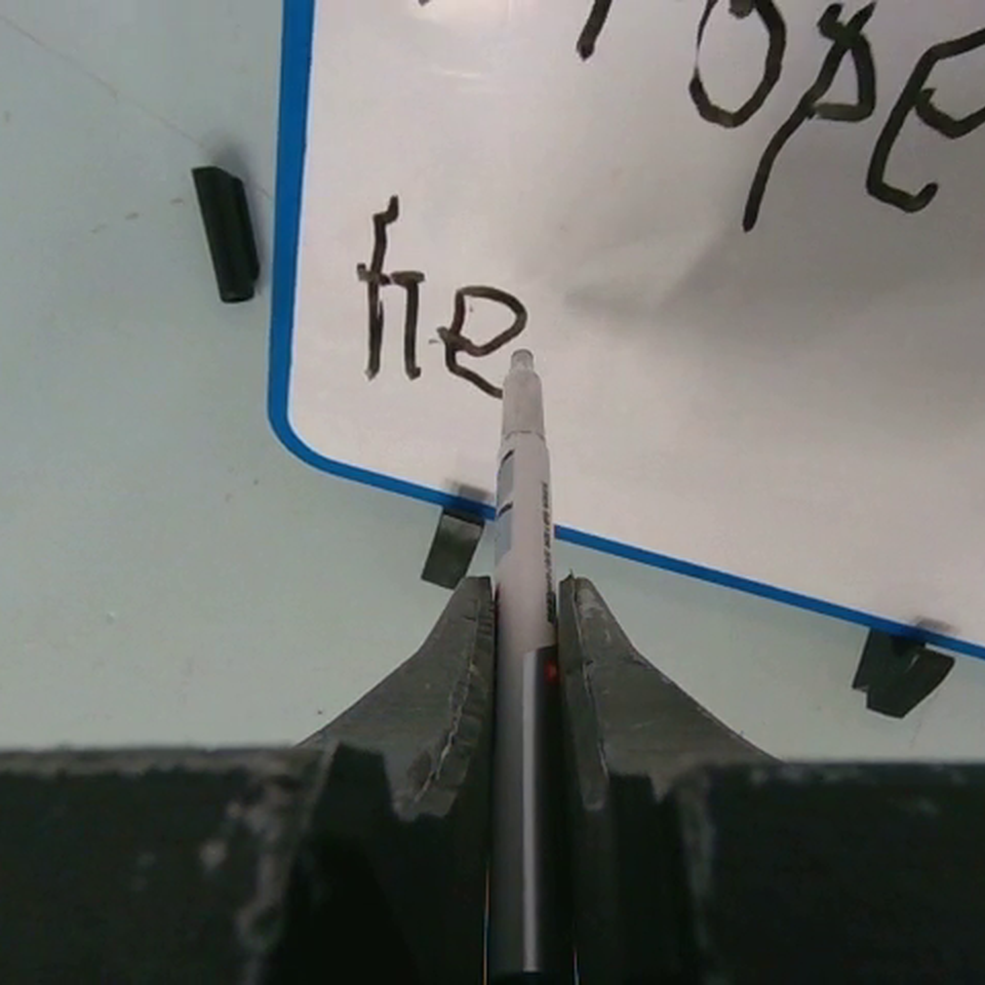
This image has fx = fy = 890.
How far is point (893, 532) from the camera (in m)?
0.251
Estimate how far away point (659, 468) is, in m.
0.247
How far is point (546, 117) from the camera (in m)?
0.177
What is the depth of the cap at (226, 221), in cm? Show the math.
True size ≈ 4.2 cm
Endpoints: (215, 167), (244, 300)
Size in the image = √((244 - 215)² + (300 - 167)²) = 136 px
Depth = focal length × true size / size in the image = 890 × 4.2 / 136 = 27.5 cm
